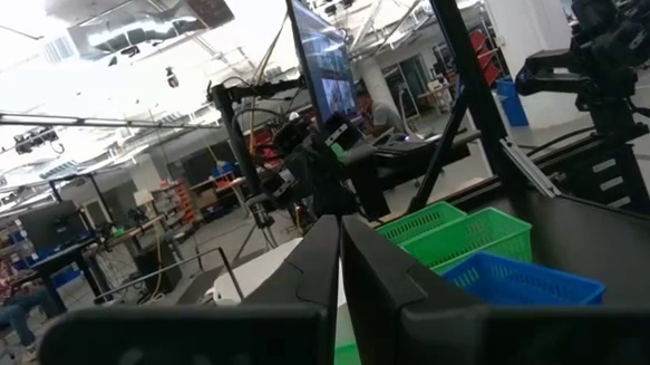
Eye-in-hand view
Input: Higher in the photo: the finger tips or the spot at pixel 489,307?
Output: the finger tips
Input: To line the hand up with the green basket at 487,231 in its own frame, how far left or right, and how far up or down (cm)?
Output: 22.4 right / 18.2 down
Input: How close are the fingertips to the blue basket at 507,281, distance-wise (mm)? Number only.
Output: 319
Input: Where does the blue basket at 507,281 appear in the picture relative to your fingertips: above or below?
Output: below
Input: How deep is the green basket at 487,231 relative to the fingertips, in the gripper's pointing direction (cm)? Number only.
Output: 31.4
